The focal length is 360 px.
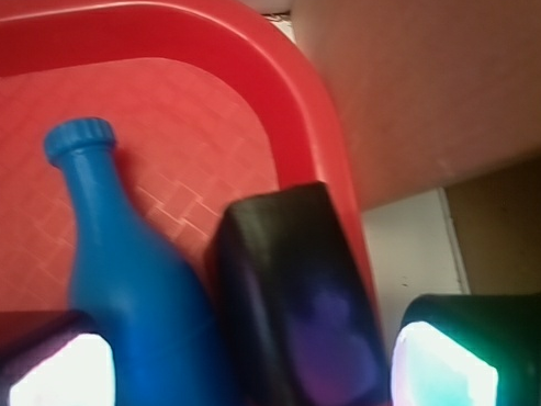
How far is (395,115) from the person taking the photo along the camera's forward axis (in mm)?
78

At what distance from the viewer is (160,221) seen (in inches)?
4.11

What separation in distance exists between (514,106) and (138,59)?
4.03 inches

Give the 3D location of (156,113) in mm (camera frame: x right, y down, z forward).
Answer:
(-35, -28, 110)

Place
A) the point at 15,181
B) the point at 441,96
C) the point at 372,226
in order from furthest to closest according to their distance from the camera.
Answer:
the point at 372,226, the point at 15,181, the point at 441,96

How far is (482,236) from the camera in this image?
0.388 ft

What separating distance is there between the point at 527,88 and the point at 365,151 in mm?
47

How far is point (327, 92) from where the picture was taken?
104mm

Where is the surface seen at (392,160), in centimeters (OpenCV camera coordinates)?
(2.7, -0.9, 8.2)

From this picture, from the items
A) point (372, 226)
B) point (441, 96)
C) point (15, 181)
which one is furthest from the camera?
point (372, 226)

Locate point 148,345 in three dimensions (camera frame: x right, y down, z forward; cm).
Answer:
(-2.5, 2.9, 7.1)

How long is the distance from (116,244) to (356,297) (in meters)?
0.05

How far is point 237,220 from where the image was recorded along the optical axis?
2.42 inches

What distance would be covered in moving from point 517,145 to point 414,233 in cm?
8.0

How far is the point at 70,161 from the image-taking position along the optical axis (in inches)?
3.19

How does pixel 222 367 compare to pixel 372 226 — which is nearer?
pixel 222 367

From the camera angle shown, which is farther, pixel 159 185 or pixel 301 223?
pixel 159 185

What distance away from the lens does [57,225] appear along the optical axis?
0.10m

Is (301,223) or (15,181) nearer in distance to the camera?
(301,223)

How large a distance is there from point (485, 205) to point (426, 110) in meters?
0.06

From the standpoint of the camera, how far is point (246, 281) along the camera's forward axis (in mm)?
61

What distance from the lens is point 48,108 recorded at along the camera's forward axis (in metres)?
0.10

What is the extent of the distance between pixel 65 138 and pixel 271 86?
5.9 centimetres
